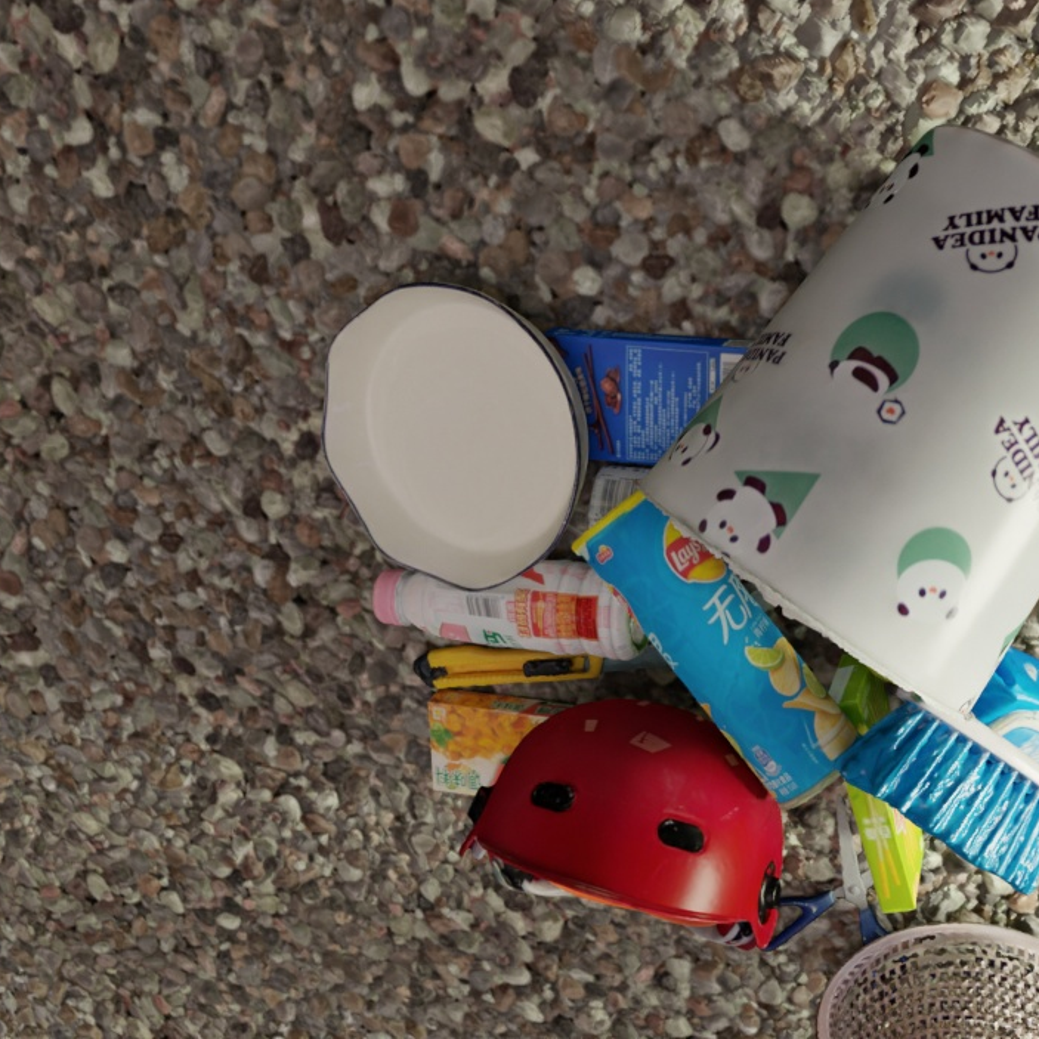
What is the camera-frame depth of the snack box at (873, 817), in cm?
92.1
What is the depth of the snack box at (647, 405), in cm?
89.5
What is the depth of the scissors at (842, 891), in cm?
100.9
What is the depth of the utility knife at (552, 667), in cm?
99.0
